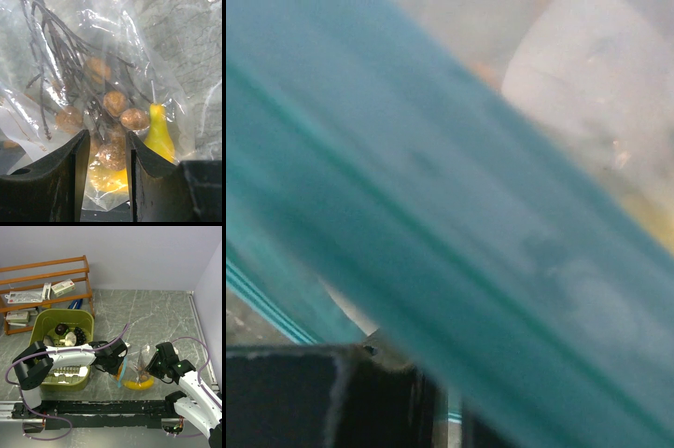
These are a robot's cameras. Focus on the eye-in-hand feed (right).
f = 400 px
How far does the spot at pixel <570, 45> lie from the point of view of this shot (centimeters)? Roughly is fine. Approximately 16cm
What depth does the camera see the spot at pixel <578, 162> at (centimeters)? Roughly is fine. Approximately 16cm
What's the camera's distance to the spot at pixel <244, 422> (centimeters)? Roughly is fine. Approximately 3cm
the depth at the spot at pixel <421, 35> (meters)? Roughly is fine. Approximately 0.15m
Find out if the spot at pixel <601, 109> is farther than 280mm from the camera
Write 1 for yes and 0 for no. 0
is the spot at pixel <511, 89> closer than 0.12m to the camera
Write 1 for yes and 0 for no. 0
